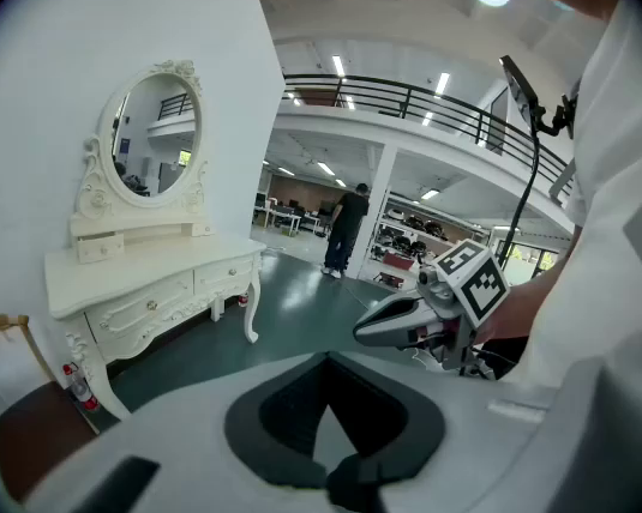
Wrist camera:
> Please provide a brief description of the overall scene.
The photograph shows a spacious indoor area with white walls, a dark green floor and an upper level overlooking it. Ornate pale furniture stands on the left, while a person in dark clothing stands farther back near desks and shelving. Gripper equipment occupies the foreground, and part of someone in white clothing is visible on the right beside a device bearing black-and-white markers.
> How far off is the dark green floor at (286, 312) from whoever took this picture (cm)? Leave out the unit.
169
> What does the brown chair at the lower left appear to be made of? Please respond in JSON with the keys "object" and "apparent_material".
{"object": "brown chair", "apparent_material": "wood"}
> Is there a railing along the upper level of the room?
Yes, a dark railing runs along the edge of the upper level.
